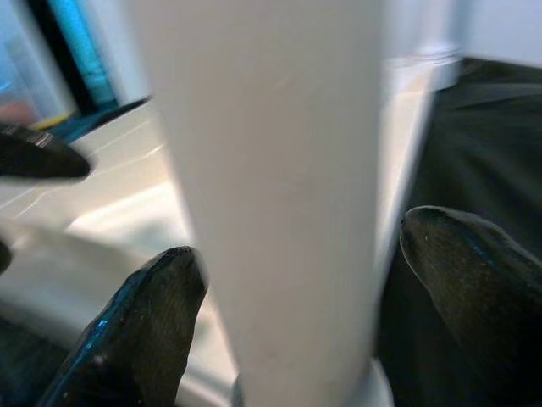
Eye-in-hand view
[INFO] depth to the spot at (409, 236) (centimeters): 9.5
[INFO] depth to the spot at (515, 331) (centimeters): 6.0
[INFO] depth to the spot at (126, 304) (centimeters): 6.7
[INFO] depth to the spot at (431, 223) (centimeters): 8.6
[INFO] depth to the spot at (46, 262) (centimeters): 22.9
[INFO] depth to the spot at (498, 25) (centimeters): 43.4
